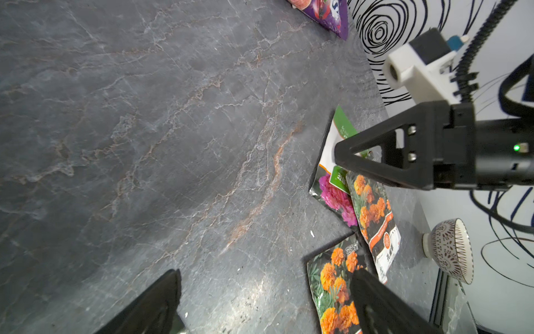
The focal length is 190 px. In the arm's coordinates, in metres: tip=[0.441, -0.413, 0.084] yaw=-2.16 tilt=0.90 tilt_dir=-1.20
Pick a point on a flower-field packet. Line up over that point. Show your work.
Flower-field packet: at (332, 267)
Spot straight below the gripper: (213, 252)
Offset right in the picture ≈ 0.150 m
Offset up in the picture ≈ -0.031 m
Picture right, in the arm's axes = (cos(yaw), sin(yaw)) = (cos(-2.16), sin(-2.16)) = (-0.556, -0.831)
Picture up, in the arm's axes = (-sin(yaw), cos(yaw)) = (0.831, -0.556)
Move = offset right * picture right + offset up * picture up = 0.150 * (-0.556, -0.831) + (-0.031) * (0.831, -0.556) = (-0.109, -0.107) m
Goal = tip + move = (0.441, -0.413) + (-0.109, -0.107) = (0.332, -0.520) m
Distance to move = sqrt((-0.109)^2 + (-0.107)^2) = 0.153 m
Already lined up (within 0.02 m)? 0.153 >= 0.02, so no
